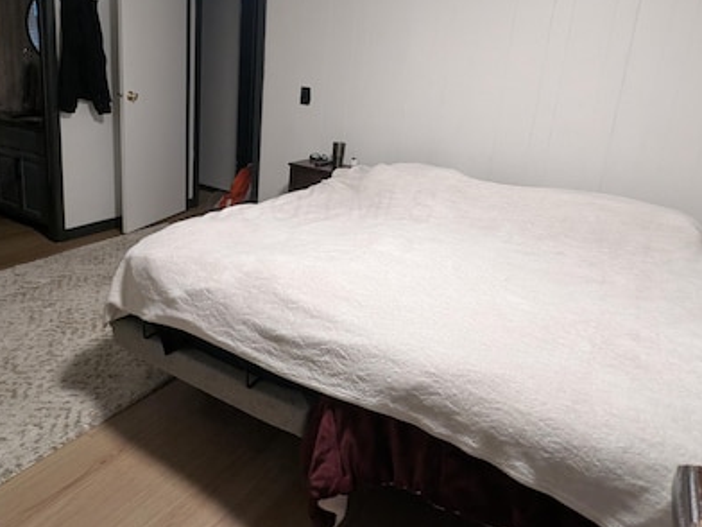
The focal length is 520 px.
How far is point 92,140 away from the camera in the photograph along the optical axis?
3.56 m

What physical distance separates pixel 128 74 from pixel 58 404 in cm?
233

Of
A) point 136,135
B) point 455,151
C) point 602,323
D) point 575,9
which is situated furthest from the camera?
point 136,135

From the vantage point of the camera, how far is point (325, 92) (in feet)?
11.0

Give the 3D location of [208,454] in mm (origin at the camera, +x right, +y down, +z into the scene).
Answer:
(-515, 668, 1903)

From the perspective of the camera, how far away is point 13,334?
2389mm

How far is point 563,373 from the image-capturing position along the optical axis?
4.19 ft

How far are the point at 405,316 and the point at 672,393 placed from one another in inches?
24.6

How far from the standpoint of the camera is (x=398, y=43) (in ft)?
9.93

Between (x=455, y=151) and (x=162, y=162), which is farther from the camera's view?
(x=162, y=162)

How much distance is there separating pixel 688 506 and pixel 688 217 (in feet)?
6.79

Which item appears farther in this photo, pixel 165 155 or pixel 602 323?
pixel 165 155

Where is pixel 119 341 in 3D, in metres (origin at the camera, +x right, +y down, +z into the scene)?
(-0.85, 0.28, 1.88)

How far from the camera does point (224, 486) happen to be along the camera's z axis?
178 centimetres

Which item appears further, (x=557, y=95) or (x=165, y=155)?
(x=165, y=155)

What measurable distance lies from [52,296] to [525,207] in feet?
8.25

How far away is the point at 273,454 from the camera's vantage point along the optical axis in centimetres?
194

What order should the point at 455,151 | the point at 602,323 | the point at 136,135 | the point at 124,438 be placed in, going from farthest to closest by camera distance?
the point at 136,135
the point at 455,151
the point at 124,438
the point at 602,323

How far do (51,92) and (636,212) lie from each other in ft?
11.3

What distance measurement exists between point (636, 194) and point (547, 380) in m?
1.85

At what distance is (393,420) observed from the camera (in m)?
1.41

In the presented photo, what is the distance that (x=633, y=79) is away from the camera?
2.55 metres

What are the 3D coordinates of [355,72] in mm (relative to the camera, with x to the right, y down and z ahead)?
(23, -1238, 3210)
